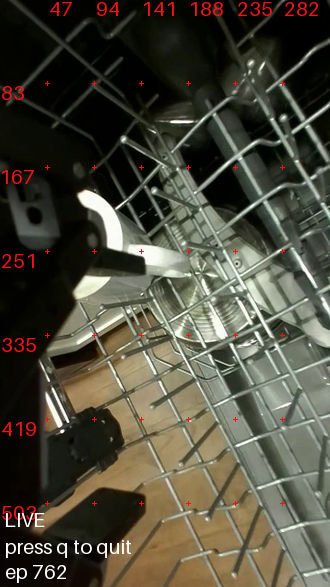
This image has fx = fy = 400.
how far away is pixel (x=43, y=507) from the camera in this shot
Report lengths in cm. 29.4
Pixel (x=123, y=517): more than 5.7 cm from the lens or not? Yep.
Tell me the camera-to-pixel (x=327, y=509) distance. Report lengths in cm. 68.7
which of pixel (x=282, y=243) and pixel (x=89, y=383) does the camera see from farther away pixel (x=89, y=383)
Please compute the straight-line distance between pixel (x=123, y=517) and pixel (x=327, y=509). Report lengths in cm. 69.9
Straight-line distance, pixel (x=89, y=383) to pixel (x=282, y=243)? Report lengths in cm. 97.2
